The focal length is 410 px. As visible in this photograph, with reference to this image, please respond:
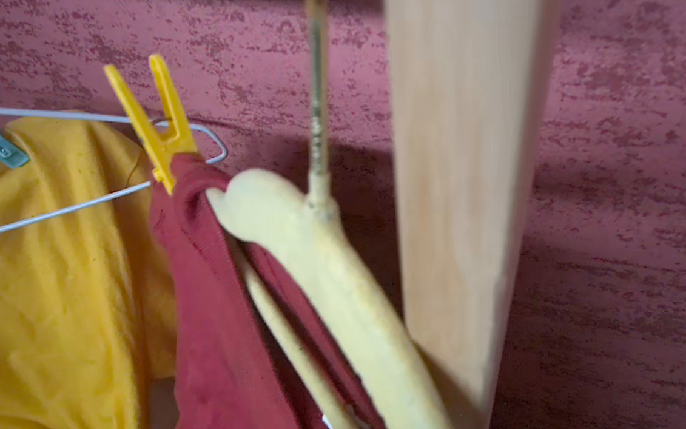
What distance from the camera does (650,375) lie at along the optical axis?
0.308 metres

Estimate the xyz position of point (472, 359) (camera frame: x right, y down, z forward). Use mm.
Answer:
(23, 24, 68)

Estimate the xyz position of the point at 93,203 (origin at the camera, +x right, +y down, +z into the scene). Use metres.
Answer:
(-0.186, -0.006, 0.363)

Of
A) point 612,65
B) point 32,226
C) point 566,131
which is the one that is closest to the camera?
point 612,65

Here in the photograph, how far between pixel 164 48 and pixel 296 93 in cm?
10.4

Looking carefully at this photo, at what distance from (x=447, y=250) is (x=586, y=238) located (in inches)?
10.17

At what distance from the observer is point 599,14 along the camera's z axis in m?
0.192

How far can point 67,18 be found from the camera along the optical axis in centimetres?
35.7

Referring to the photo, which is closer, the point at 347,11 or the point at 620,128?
the point at 620,128

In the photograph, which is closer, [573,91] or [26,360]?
[573,91]

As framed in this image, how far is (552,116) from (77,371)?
458 mm

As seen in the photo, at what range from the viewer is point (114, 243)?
0.375 metres

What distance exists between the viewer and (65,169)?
1.177 feet

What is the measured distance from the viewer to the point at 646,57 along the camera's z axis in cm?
19.1

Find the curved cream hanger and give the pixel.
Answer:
(355, 294)

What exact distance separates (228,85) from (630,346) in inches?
14.70

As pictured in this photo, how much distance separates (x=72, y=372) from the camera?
0.431 metres

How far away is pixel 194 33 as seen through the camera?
0.312 m
